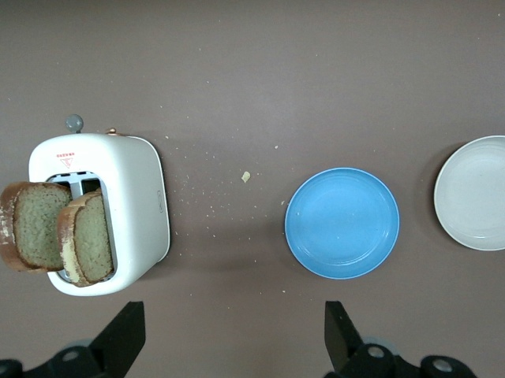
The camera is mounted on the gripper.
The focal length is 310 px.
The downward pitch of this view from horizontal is 84°.
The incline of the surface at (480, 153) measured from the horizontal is 6°.
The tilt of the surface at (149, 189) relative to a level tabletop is 90°.
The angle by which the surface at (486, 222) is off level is 15°.
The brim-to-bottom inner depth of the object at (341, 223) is 1.6 centimeters.
